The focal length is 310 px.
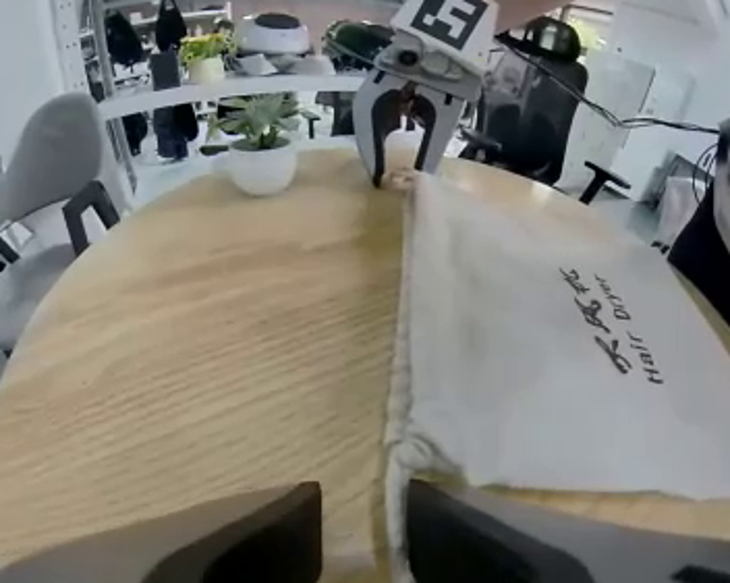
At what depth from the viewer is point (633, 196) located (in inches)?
127.05

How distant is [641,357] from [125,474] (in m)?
0.286

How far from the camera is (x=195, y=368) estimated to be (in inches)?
5.29

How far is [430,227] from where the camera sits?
0.230m

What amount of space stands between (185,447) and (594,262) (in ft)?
1.070

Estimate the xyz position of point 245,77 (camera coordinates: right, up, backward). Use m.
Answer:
(-0.408, 0.755, -0.967)

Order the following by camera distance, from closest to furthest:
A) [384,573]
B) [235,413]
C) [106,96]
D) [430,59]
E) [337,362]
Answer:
[384,573]
[235,413]
[337,362]
[430,59]
[106,96]

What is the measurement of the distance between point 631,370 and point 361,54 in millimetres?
1474

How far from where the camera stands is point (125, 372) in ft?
0.416

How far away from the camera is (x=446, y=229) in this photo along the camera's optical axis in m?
0.237

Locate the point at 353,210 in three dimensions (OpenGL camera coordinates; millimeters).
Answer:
(-10, 69, -264)

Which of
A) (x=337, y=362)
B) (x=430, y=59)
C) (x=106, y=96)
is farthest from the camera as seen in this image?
(x=106, y=96)

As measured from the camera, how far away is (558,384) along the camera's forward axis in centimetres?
14.1

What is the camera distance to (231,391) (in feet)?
0.420

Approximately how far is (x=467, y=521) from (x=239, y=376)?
11.0cm

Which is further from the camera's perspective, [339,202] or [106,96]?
[106,96]

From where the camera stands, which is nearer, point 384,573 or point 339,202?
point 384,573

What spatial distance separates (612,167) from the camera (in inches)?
129.05

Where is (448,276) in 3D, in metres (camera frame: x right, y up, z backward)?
(0.053, 0.010, -0.194)

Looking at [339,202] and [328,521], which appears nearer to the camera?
[328,521]

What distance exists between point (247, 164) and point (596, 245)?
1.094 feet

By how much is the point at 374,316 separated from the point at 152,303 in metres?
0.129

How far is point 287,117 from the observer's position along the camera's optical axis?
239 millimetres
